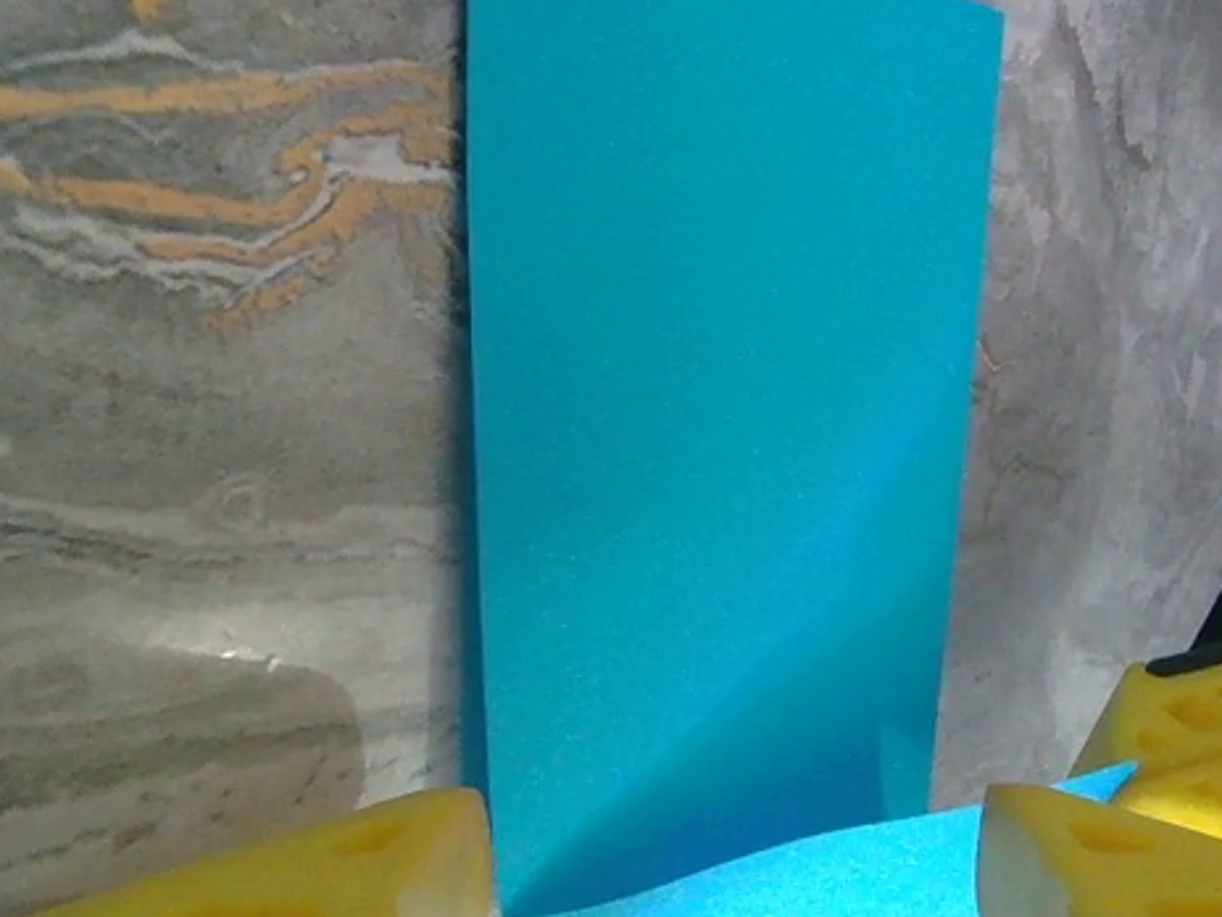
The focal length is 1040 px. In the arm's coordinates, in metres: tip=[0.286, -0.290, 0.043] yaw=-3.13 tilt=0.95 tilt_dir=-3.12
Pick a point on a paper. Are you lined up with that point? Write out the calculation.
Paper: at (730, 140)
Spot straight below the gripper: (525, 733)
Error right in the image ~ 0.033 m
Error up in the image ~ 0.056 m
Image right, in the arm's axes = (cos(yaw), sin(yaw)) = (cos(-3.13), sin(-3.13)) = (-1.000, -0.012)
Image up, in the arm's axes = (-sin(yaw), cos(yaw)) = (0.012, -1.000)
Move = error right * image right + error up * image up = 0.033 * (-1.000, -0.012) + 0.056 * (0.012, -1.000) = (-0.032, -0.056) m
Goal = tip + move = (0.286, -0.290) + (-0.032, -0.056) = (0.254, -0.346) m
Distance to move = sqrt((-0.032)**2 + (-0.056)**2) = 0.064 m
Lined up (within 0.02 m)? 0.064 >= 0.02, so no
